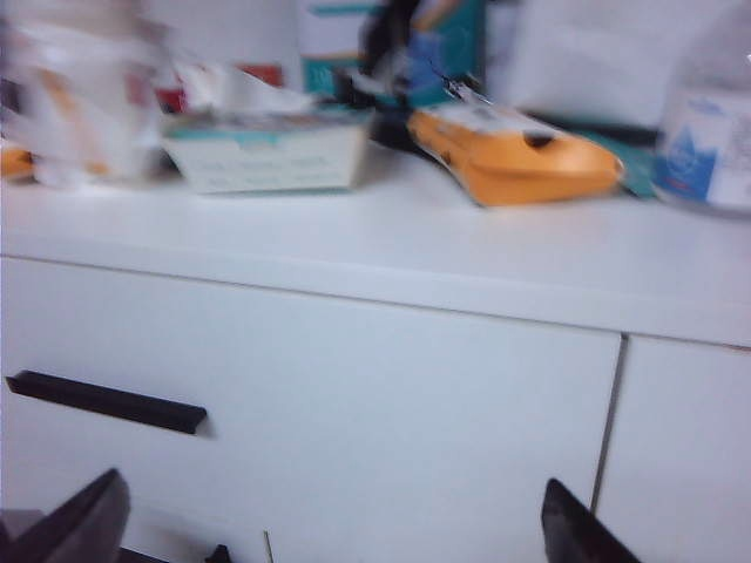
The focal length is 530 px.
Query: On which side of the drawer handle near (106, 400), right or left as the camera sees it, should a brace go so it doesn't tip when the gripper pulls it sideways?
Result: right
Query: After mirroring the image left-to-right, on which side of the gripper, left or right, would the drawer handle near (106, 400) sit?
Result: right
